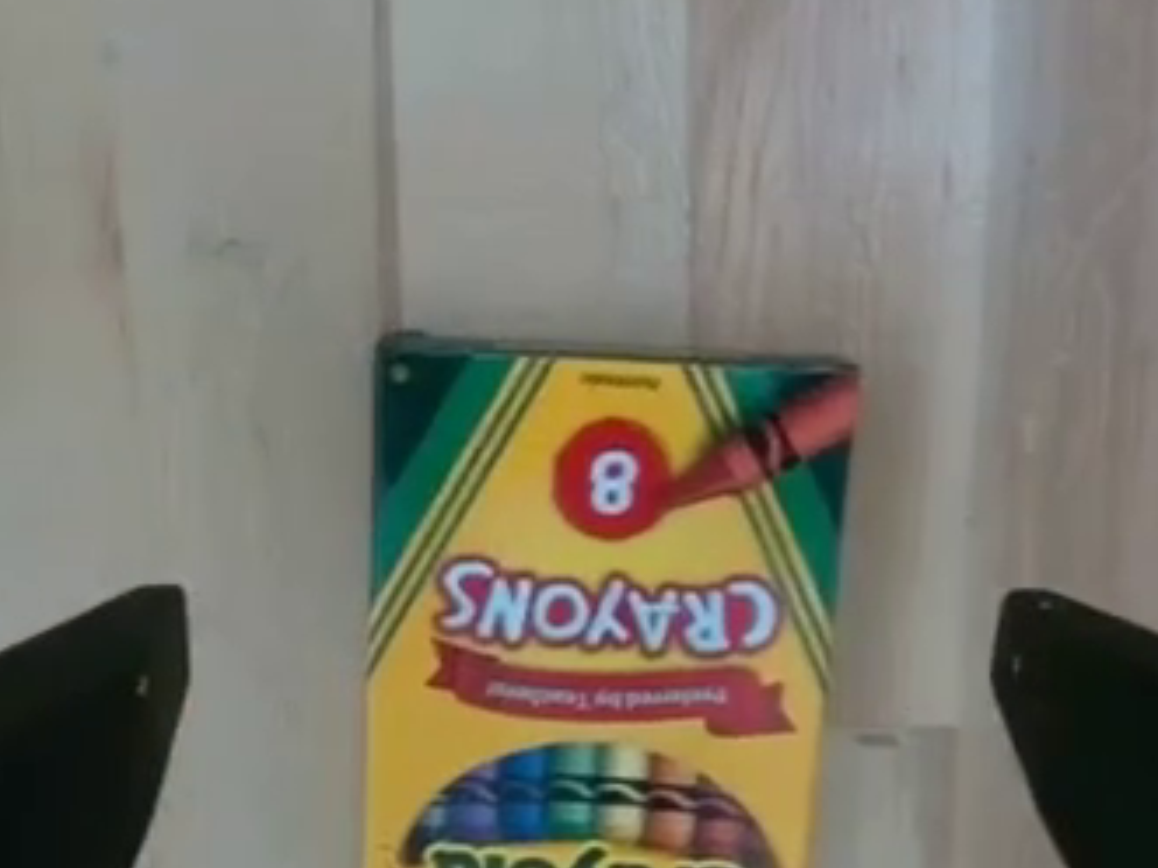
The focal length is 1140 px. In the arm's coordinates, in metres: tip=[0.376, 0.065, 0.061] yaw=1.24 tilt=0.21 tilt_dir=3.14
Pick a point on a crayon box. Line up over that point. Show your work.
Crayon box: at (606, 484)
Going straight down, the gripper lands at: (590, 497)
Error right in the image ≈ 0.003 m
Error up in the image ≈ 0.002 m
Image right, in the arm's axes = (cos(yaw), sin(yaw)) = (cos(1.24), sin(1.24)) = (0.325, 0.946)
Image up, in the arm's axes = (-sin(yaw), cos(yaw)) = (-0.946, 0.325)
Move = error right × image right + error up × image up = 0.003 × (0.325, 0.946) + 0.002 × (-0.946, 0.325) = (-0.001, 0.003) m
New position = tip + move = (0.376, 0.065) + (-0.001, 0.003) = (0.375, 0.068) m
Length of the move = √((-0.001)² + 0.003²) = 0.003 m
Already lined up (within 0.02 m)? 0.003 < 0.02, so yes
